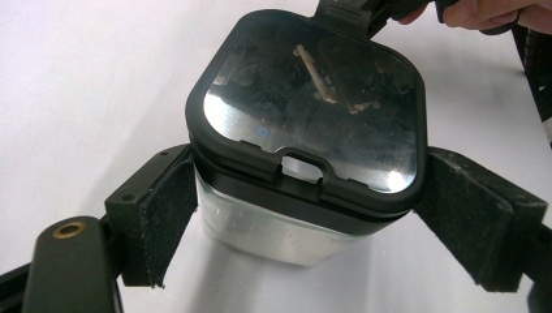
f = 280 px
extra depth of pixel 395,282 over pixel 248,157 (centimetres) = 8.3
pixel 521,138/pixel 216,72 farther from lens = pixel 521,138
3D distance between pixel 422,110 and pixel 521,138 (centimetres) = 20.9
